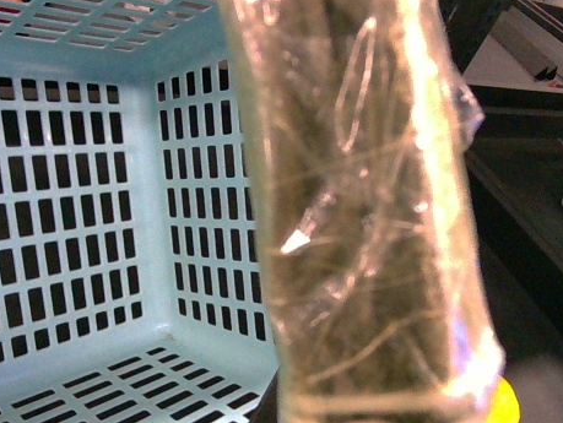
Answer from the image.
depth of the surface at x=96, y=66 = 30.5 cm.
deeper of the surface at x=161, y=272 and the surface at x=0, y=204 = The surface at x=161, y=272.
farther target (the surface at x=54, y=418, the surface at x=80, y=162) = The surface at x=80, y=162.
